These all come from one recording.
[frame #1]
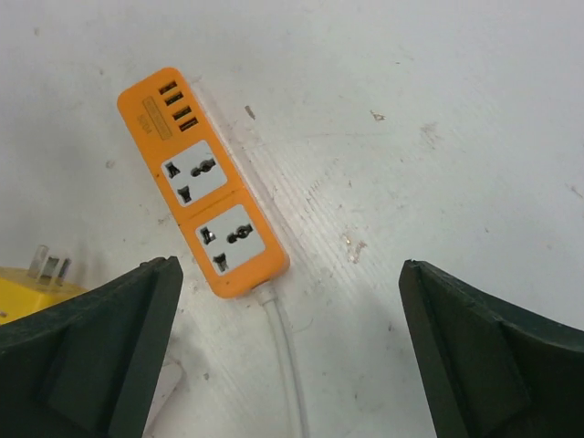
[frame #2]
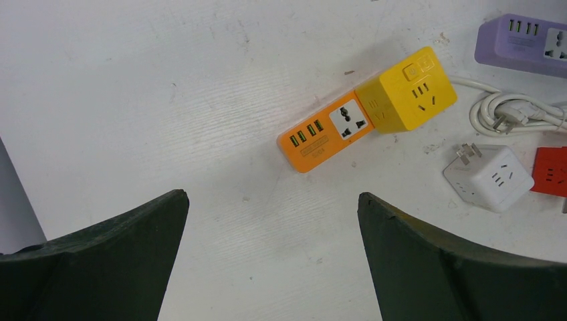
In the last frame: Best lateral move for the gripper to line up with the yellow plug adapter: right.
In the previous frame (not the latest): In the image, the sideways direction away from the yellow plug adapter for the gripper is right.
